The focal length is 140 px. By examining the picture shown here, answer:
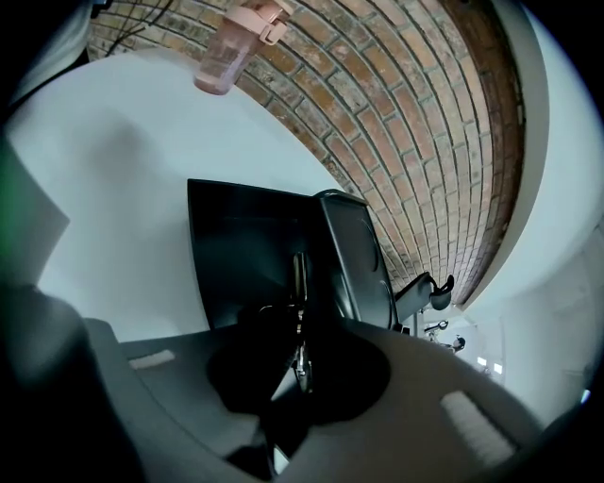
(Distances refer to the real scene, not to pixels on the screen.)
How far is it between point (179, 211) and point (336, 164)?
18.76 inches

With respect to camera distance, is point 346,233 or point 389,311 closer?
point 346,233

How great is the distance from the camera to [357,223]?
198 mm

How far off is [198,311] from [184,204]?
0.104 meters

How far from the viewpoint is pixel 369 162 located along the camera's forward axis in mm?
414

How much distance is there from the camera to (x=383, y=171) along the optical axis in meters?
0.423

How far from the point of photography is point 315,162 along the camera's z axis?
1.113 feet

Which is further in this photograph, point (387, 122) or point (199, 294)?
point (387, 122)

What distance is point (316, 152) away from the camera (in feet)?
1.404

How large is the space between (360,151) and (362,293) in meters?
0.439

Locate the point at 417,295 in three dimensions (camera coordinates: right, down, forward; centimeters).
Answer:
(74.2, 34.3, 72.5)

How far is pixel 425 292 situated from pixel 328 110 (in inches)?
44.07

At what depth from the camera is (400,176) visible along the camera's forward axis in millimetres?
420

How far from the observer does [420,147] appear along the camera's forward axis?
0.319 meters

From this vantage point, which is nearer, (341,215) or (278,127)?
(341,215)

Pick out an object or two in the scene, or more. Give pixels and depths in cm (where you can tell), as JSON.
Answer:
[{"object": "tray", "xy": [236, 254]}, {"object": "raised lid", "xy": [355, 260], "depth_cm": 16.0}, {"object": "pink cup", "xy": [232, 53]}]

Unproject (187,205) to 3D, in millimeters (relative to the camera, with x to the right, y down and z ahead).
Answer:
(-114, -37, 119)

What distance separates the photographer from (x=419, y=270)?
2.929 feet
